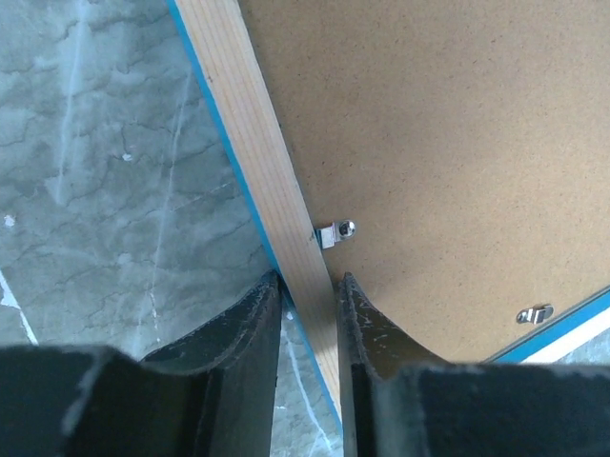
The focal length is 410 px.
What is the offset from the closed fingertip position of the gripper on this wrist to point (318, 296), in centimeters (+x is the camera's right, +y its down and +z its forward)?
(0.3, 0.7, 0.1)

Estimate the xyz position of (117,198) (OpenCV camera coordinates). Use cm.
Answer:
(-5.6, -0.9, 12.6)

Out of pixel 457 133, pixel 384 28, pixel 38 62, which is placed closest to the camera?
pixel 38 62

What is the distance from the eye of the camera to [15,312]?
5.04 inches

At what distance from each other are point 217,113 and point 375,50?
2.14 inches

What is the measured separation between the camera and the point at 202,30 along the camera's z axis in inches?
4.34

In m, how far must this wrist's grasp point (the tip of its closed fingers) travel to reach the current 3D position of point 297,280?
0.006

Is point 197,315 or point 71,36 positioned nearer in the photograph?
point 71,36

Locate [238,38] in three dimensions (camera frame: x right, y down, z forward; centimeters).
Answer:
(-1.8, -5.2, 11.4)

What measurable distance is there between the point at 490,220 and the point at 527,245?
30mm

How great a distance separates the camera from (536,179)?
172mm

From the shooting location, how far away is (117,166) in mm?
123

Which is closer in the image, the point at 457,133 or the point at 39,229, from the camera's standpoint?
the point at 39,229

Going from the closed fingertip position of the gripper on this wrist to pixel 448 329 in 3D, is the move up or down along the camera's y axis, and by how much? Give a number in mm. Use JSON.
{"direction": "down", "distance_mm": 29}

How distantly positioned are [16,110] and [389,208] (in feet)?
0.385

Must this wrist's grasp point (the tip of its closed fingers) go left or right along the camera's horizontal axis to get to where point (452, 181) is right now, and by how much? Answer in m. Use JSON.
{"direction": "right", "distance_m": 0.056}

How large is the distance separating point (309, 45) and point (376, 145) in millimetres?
40

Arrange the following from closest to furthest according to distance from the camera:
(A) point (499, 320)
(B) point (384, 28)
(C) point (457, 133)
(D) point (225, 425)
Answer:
1. (D) point (225, 425)
2. (B) point (384, 28)
3. (C) point (457, 133)
4. (A) point (499, 320)

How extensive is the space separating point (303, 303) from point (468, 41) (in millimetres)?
109

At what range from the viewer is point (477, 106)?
0.150m

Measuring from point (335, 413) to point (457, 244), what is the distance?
95 millimetres

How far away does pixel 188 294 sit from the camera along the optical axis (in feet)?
0.473

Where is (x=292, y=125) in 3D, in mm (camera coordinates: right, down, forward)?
(-4, -33, 131)

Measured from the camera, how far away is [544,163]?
0.561ft

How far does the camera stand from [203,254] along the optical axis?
0.463 feet

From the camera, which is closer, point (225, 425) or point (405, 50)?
point (225, 425)

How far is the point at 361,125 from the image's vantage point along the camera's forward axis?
139 millimetres
